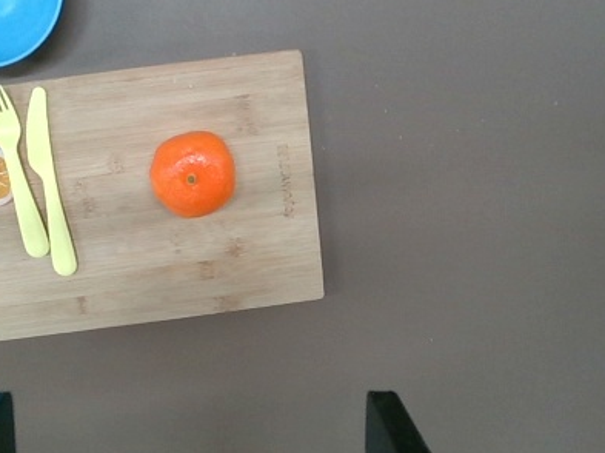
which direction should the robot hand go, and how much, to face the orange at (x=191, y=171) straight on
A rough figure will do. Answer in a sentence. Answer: Jog 21 millimeters left and 40 millimeters up.
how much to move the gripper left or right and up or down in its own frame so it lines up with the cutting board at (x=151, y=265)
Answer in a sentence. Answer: It's 64 millimeters left and 54 millimeters down in the gripper's frame.
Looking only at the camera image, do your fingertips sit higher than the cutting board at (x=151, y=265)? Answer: No.
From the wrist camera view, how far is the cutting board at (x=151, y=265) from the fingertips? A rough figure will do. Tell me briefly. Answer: Estimated at 402 millimeters.
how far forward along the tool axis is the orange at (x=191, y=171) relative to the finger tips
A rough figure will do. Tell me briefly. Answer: Around 329 millimeters forward.
